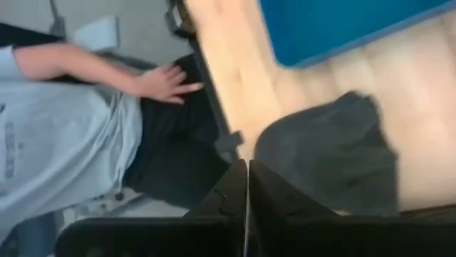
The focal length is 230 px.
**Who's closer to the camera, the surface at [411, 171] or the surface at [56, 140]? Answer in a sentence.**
Of the surface at [411, 171] and the surface at [56, 140], nearest the camera position is the surface at [411, 171].

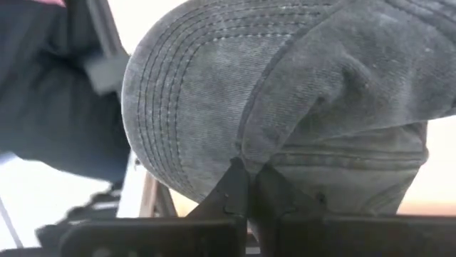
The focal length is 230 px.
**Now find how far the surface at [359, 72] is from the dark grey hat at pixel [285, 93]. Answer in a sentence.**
The distance separating the dark grey hat at pixel [285, 93] and the surface at [359, 72] is roughly 28 mm.

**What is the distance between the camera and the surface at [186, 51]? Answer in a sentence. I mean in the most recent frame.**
The surface at [186, 51] appears at a camera distance of 94 mm.

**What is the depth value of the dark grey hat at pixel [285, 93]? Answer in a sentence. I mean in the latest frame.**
From where the picture was taken, the dark grey hat at pixel [285, 93] is about 88 mm away.

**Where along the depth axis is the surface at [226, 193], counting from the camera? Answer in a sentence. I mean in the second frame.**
As far as I can tell, the surface at [226, 193] is 69 mm from the camera.

